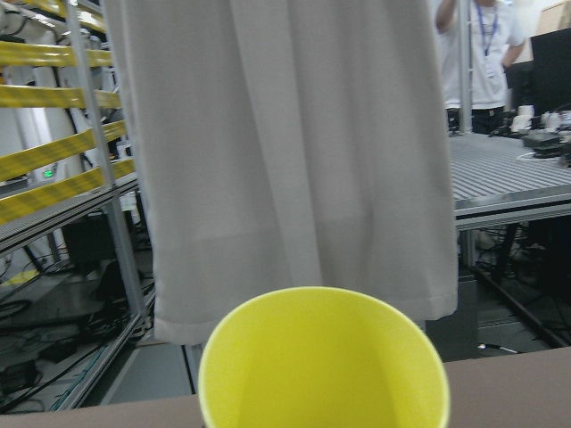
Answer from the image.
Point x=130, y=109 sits 34.2 inches from the camera.
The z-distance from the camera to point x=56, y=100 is 70.9 inches.
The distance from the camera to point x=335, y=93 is 34.4 inches.
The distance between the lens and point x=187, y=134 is 35.0 inches.
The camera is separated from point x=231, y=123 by 34.9 inches.
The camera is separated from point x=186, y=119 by 34.8 inches.
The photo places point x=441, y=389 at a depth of 5.0 inches.
